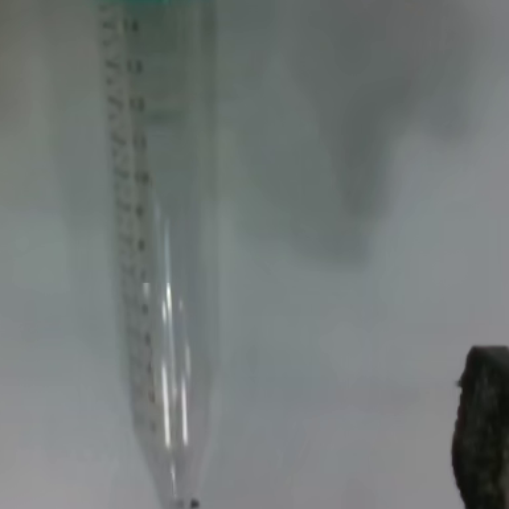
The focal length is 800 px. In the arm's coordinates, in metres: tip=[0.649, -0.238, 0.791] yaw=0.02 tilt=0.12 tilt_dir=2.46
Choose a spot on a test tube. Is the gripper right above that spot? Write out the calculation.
Test tube: pixel (154, 225)
Spot straight below the gripper: (181, 262)
Gap right in the picture ≈ -0.006 m
Gap up in the picture ≈ 0.008 m
Picture right, in the arm's axes = (cos(yaw), sin(yaw)) = (cos(0.02), sin(0.02)) = (1.000, 0.020)
Picture up, in the arm's axes = (-sin(yaw), cos(yaw)) = (-0.020, 1.000)
Move = gap right × picture right + gap up × picture up = -0.006 × (1.000, 0.020) + 0.008 × (-0.020, 1.000) = (-0.006, 0.008) m
Target = tip + move = (0.649, -0.238) + (-0.006, 0.008) = (0.643, -0.230) m
Distance to move = √((-0.006)² + 0.008²) = 0.010 m
Lined up (within 0.02 m)? 0.010 < 0.02, so yes
